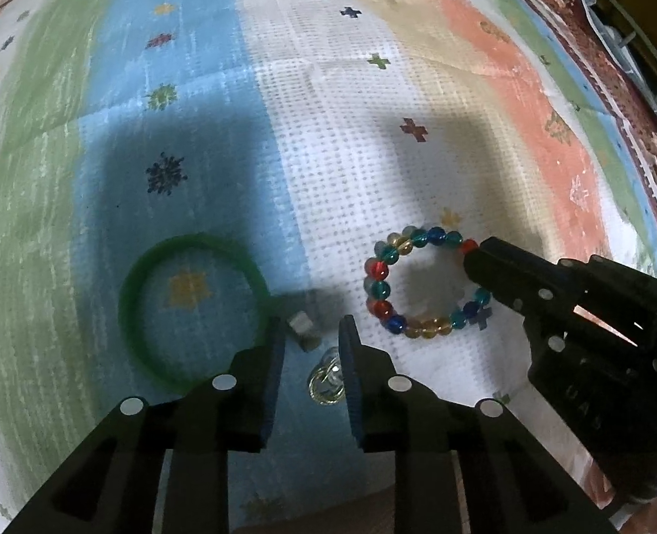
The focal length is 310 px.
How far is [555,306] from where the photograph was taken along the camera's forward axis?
9.3cm

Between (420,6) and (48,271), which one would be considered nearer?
(48,271)

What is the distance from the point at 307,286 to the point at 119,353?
9.5 centimetres

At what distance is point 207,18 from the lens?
154 millimetres

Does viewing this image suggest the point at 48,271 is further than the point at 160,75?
No

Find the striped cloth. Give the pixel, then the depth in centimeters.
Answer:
(331, 148), 15.2 centimeters

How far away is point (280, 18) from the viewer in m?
0.164

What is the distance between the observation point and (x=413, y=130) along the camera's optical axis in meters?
0.166

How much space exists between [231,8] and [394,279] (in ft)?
0.739

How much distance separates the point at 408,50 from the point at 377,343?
8.02 inches

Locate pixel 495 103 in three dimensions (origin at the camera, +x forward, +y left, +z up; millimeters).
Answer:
(194, -137, 129)

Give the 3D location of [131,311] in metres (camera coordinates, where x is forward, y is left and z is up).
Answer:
(0.118, 0.090, -0.021)

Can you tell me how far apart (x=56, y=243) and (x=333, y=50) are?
20.4cm

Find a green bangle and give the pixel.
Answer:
[193,310]

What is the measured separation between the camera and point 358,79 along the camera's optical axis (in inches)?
6.47

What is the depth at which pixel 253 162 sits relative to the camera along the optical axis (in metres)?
0.142

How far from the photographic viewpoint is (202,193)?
0.135 metres

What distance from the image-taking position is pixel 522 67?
0.754ft

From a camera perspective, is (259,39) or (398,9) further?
(398,9)
